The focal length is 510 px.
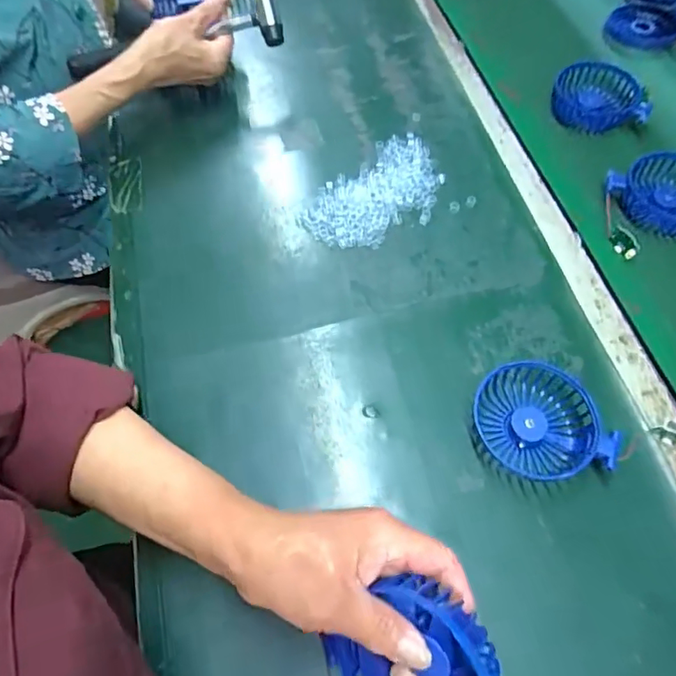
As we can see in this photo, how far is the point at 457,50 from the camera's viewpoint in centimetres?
62.7

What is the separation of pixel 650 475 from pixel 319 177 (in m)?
0.398

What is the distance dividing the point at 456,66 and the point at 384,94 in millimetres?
96

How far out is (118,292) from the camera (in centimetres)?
48.3

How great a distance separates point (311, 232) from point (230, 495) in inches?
11.29

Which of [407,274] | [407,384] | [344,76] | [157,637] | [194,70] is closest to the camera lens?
[157,637]

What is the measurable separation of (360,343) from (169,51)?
0.358m

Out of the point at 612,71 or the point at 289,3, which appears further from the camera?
the point at 289,3

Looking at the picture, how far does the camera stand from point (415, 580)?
277 millimetres

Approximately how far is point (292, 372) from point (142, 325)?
5.79 inches

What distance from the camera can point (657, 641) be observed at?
12.85 inches

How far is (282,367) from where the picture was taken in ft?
1.431

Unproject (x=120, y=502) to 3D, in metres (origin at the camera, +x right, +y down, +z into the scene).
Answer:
(-0.134, 0.102, 0.313)

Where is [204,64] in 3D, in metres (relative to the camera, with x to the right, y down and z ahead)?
(-0.141, -0.291, 0.538)

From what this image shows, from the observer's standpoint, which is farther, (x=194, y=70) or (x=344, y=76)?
(x=344, y=76)

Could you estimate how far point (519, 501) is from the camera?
38.0 cm

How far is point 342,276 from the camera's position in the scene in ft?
1.565

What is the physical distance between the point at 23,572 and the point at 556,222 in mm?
503

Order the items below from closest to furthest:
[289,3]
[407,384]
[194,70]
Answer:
1. [407,384]
2. [194,70]
3. [289,3]

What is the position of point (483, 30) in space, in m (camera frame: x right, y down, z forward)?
(0.290, -0.614, 1.011)

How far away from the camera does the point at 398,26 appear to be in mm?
654

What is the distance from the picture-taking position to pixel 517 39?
99.7 cm
